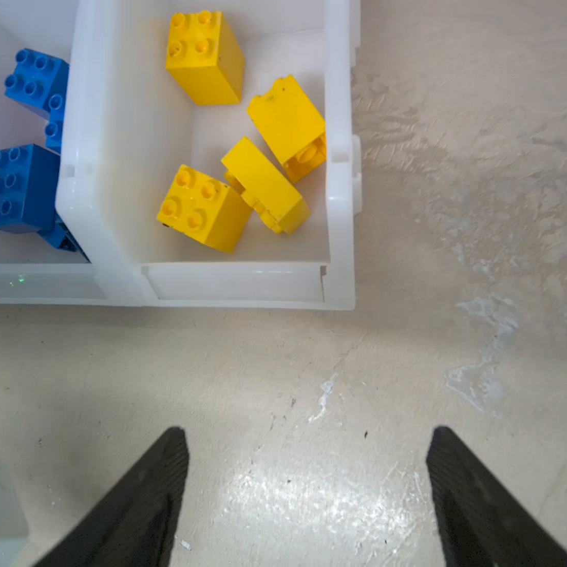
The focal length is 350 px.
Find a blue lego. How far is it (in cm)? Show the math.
Position in the image: (38, 80)
Edge pixels: (26, 107), (49, 55)
Size in the image = √((49 - 26)² + (107 - 55)²) = 57 px
Actual size ≈ 3.3 cm
Depth = focal length · actual size / size in the image = 350 · 3.3 / 57 = 20.3 cm
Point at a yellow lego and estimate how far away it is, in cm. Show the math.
Position in the image: (206, 60)
Edge pixels: (167, 54), (244, 61)
Size in the image = √((244 - 167)² + (61 - 54)²) = 77 px
Actual size ≈ 4.7 cm
Depth = focal length · actual size / size in the image = 350 · 4.7 / 77 = 21.4 cm
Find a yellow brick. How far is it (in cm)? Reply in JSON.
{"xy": [288, 120], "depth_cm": 18.8}
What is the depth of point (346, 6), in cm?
14.2
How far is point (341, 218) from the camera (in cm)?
13.7
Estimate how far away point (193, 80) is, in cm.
20.7
